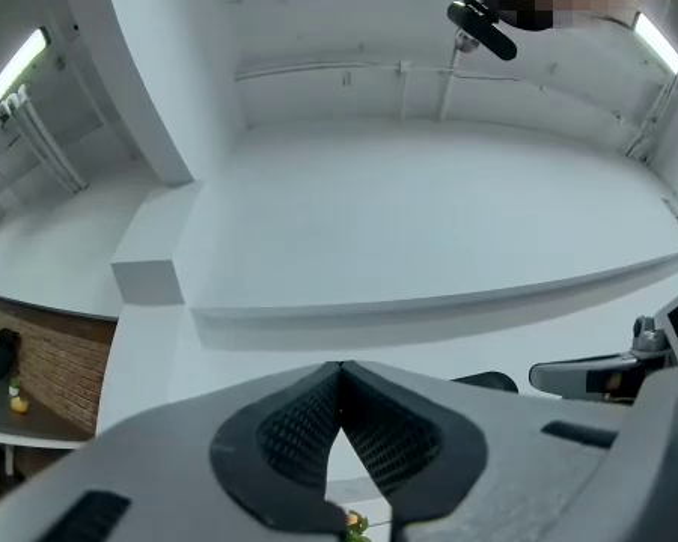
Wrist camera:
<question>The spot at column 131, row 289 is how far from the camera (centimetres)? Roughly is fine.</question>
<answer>Estimated at 86 cm.</answer>
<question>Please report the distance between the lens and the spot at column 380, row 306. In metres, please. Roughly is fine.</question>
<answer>Somewhere near 0.94 m.</answer>
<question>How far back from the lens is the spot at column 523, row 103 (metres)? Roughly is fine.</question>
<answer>Roughly 1.44 m from the viewpoint.</answer>
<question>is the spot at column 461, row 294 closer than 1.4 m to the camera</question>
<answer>yep</answer>
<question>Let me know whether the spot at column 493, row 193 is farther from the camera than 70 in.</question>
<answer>nope</answer>
